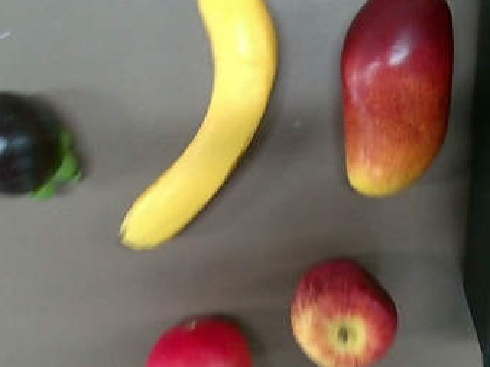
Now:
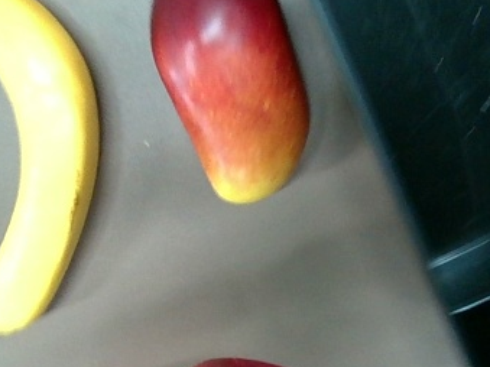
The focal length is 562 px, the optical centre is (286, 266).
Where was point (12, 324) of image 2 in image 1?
[145, 241]
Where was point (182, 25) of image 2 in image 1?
[376, 45]
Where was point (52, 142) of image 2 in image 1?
[236, 106]
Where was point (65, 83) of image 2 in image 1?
[261, 61]
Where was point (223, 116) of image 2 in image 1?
[385, 125]
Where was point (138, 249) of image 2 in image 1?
[260, 206]
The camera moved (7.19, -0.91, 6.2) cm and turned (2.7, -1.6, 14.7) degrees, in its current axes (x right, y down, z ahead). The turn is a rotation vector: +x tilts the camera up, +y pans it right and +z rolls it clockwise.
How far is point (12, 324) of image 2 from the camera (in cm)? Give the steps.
In image 1: (145, 241)
Lens distortion: small
Without the rotation = (145, 241) rotated by (-2.7, 1.6, -14.7) degrees = (163, 302)
Parallax in x = 163 - 12 = 151 px
Pixels from centre = 163 - 286 = -123 px
Depth = (focal length * move right - pixels from centre * move ahead) / parallax = (562 * 7.19 - (-123) * 6.2) / 151 = (4040.78 - (-762.6)) / 151 = 4803.38 / 151 = 31.8 cm
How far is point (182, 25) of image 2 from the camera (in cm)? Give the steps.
In image 1: (376, 45)
Lens distortion: small
Without the rotation = (376, 45) rotated by (-2.7, 1.6, -14.7) degrees = (335, 57)
Parallax in x = 335 - 182 = 153 px
Pixels from centre = 335 - 286 = 49 px
Depth = (focal length * move right - pixels from centre * move ahead) / parallax = (562 * 7.19 - 49 * 6.2) / 153 = (4040.78 - 303.8) / 153 = 3736.98 / 153 = 24.4 cm
